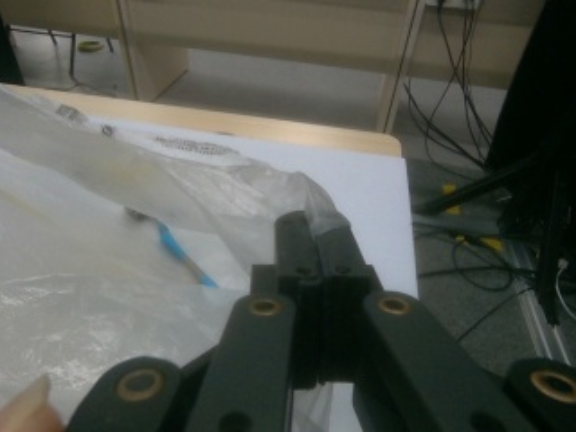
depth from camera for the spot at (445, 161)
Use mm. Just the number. 1837
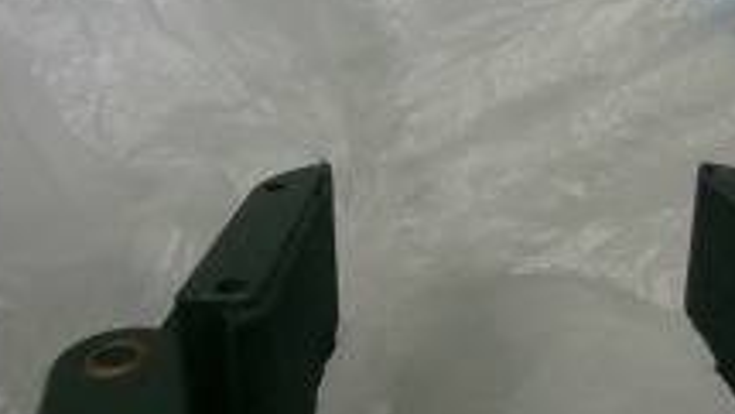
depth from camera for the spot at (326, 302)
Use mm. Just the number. 97
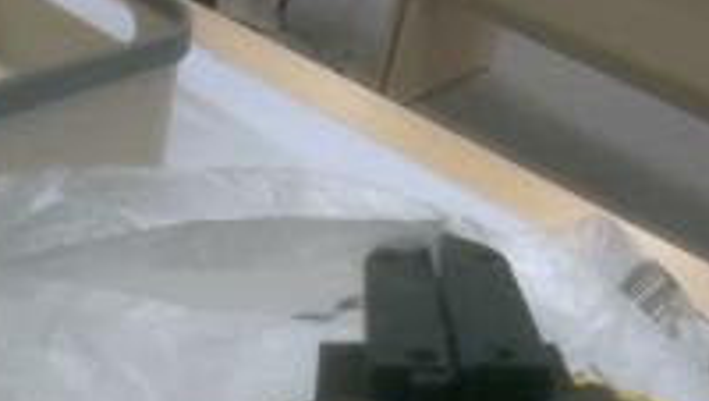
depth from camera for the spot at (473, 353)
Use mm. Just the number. 81
